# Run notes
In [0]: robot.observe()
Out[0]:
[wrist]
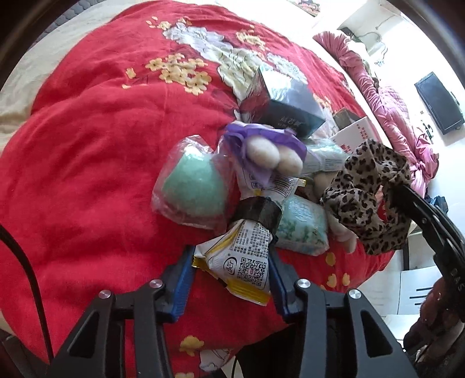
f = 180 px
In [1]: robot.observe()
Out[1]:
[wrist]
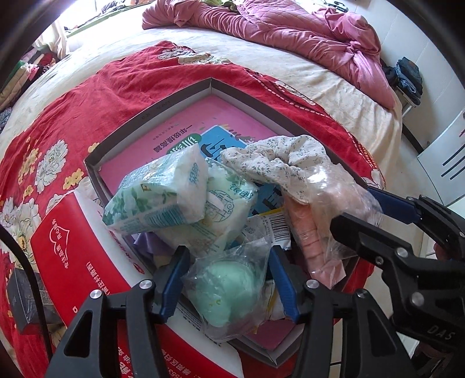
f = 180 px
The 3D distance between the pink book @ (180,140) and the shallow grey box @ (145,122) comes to 6.0 centimetres.
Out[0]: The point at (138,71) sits 15.8 centimetres from the camera.
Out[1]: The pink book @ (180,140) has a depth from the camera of 21.3 centimetres.
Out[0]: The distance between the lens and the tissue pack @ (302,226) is 15.0 centimetres.
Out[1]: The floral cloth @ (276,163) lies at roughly 13.5 centimetres from the camera.
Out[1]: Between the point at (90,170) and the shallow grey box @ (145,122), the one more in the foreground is the point at (90,170).
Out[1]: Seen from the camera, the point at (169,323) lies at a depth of 7.9 centimetres.
